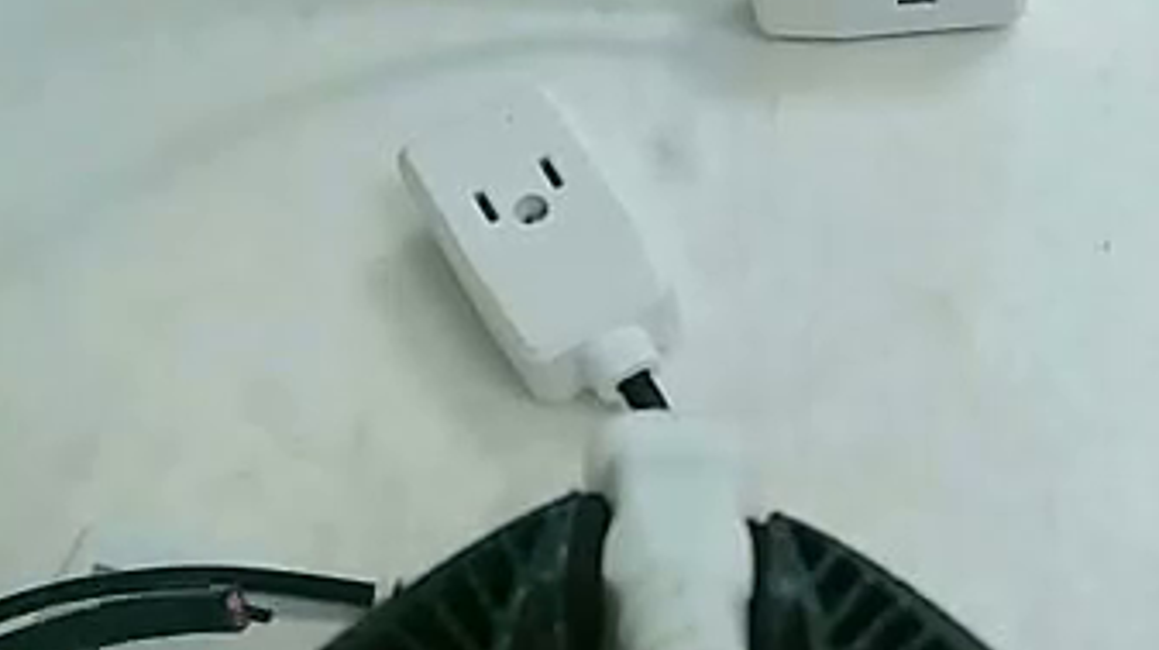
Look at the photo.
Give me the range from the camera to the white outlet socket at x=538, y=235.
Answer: about 25.1 cm
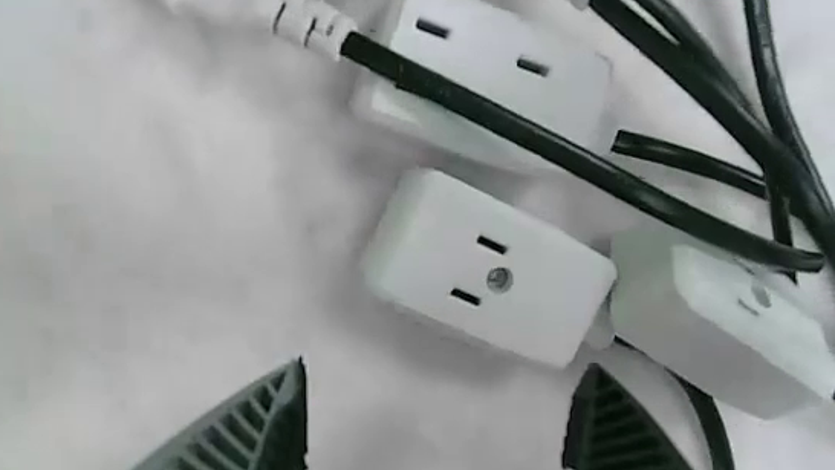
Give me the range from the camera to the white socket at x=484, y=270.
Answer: about 15.0 cm
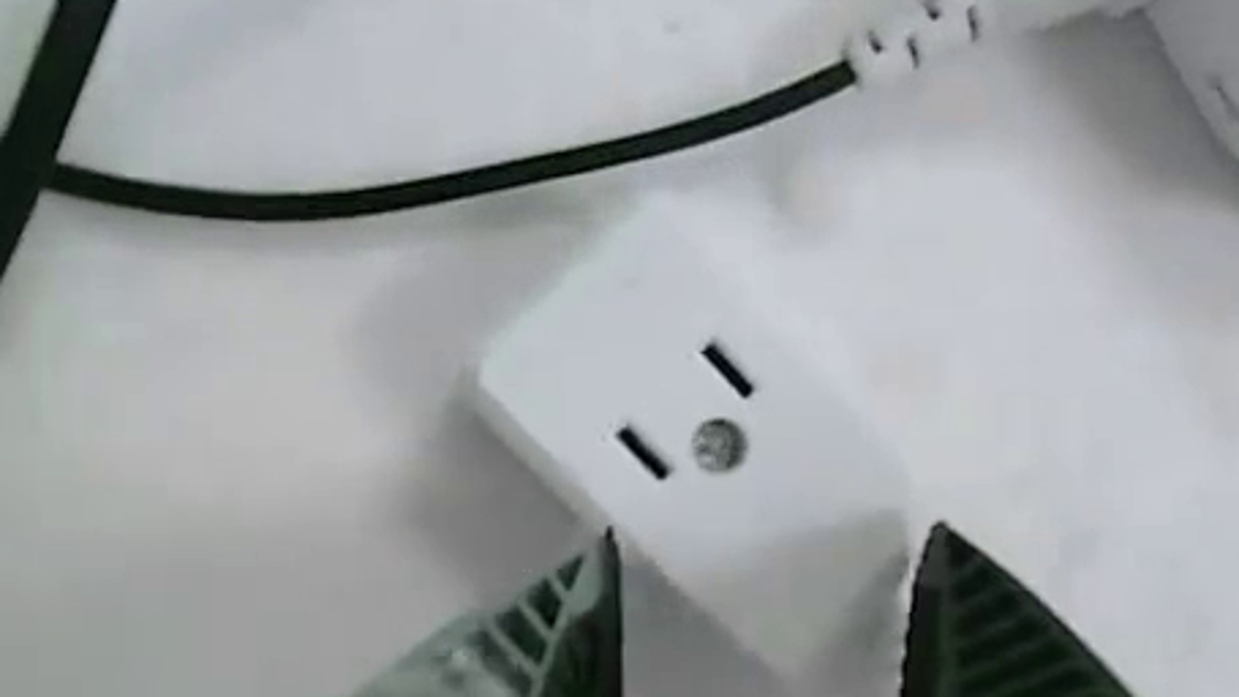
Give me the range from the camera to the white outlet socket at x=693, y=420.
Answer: about 13.4 cm
